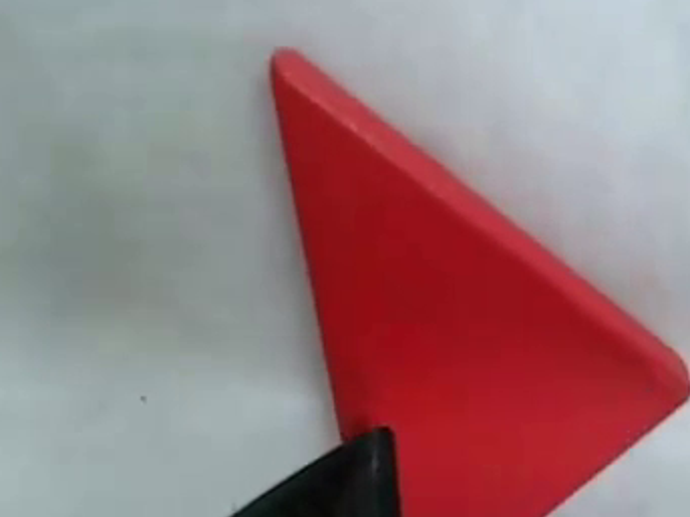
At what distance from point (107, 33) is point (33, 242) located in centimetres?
3.2

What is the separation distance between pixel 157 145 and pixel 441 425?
5.2 cm

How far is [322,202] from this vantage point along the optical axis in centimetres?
11.1

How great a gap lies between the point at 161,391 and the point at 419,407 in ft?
0.133

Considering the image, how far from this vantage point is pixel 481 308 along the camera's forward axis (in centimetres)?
11.3

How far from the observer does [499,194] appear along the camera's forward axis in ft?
0.369

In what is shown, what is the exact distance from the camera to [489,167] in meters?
0.111

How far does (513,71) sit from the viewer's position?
10.6 cm

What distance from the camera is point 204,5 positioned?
0.362 feet

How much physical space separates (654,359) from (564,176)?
0.087ft

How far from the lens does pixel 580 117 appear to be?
0.107 metres

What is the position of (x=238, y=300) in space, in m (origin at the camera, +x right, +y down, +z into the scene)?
(-0.015, 0.006, 0.128)

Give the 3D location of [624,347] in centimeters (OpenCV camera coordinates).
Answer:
(3.5, 1.1, 11.2)

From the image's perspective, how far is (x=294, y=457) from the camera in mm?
140

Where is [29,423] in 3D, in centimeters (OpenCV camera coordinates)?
(-4.8, 2.6, 14.6)

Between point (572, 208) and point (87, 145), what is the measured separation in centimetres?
6.2

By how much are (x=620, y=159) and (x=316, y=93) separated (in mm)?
37

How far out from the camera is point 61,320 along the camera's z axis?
0.444 feet
